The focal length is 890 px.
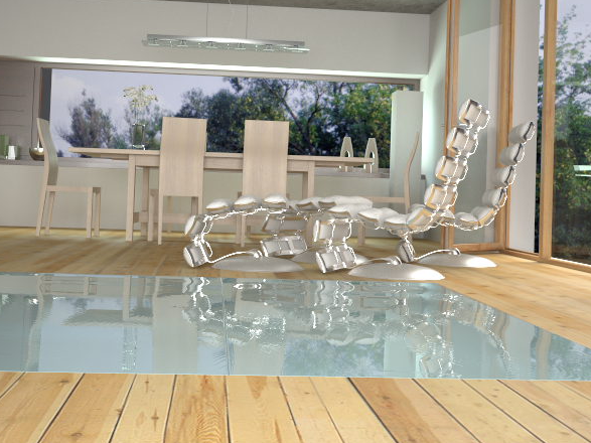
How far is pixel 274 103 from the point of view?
9964mm

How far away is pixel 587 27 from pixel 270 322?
3811mm

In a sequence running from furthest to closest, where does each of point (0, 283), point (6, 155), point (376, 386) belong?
point (6, 155) > point (0, 283) > point (376, 386)

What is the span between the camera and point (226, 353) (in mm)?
2459

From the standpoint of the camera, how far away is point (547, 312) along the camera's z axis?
11.8ft

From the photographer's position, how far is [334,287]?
14.1 ft

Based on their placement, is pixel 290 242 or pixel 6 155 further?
pixel 6 155

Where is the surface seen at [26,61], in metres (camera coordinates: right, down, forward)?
(-2.95, -1.75, 9.68)

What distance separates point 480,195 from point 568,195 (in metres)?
1.12

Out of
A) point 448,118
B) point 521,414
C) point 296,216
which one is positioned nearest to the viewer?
point 521,414

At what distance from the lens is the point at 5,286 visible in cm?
386

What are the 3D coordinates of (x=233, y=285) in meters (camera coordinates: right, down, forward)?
(-0.29, 0.30, 4.23)

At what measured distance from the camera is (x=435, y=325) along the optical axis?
3.13m

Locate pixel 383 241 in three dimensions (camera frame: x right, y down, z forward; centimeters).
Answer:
(86, 19, 884)

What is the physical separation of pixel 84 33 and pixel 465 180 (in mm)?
4577

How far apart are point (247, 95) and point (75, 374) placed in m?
8.00

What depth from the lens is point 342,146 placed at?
9733 millimetres

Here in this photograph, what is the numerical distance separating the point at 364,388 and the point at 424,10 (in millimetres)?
7921

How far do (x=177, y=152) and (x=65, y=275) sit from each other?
2864 mm

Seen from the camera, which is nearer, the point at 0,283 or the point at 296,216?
the point at 0,283

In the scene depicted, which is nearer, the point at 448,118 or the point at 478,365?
the point at 478,365

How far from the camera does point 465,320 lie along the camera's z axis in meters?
3.29

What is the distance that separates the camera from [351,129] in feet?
33.0
